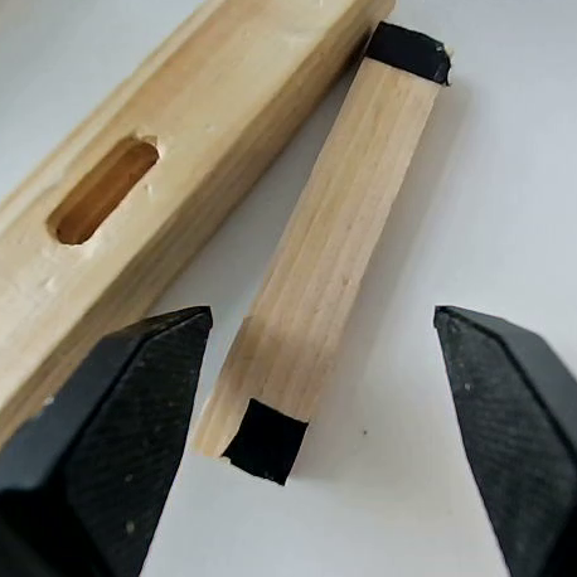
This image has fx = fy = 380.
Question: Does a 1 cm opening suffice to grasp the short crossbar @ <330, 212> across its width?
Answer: No.

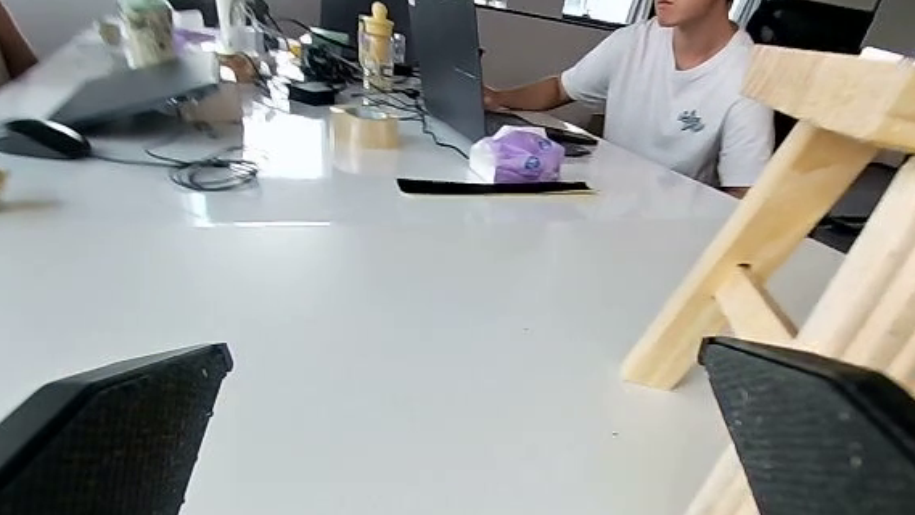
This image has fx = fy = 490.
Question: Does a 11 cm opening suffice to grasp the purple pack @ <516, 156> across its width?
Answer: Yes.

